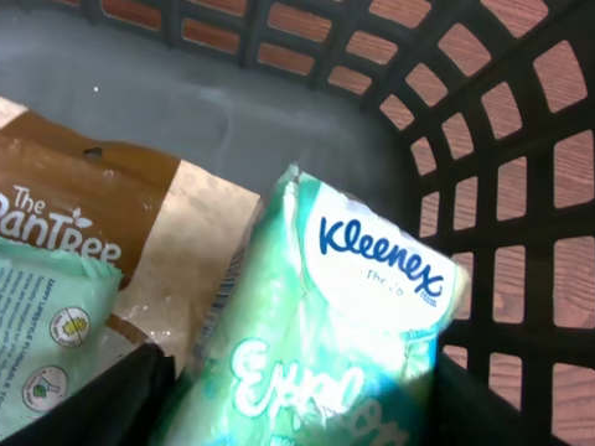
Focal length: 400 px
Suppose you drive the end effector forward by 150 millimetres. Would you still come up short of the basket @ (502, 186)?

no

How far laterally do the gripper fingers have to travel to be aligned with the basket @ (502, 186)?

right: 83 millimetres

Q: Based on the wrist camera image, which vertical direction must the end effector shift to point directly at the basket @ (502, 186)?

up

